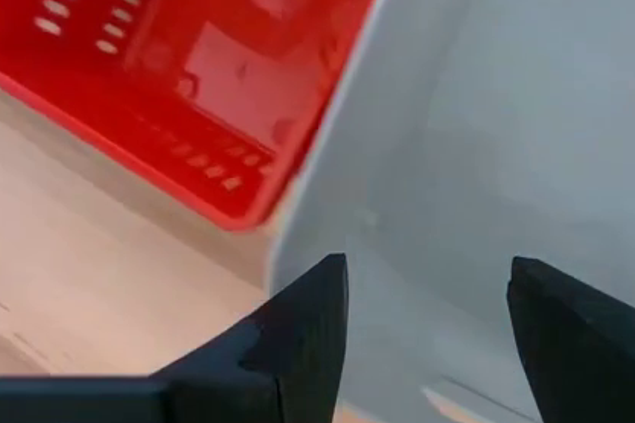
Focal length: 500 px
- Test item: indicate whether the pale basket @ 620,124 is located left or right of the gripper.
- right
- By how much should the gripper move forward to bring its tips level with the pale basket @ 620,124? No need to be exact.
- 10 cm
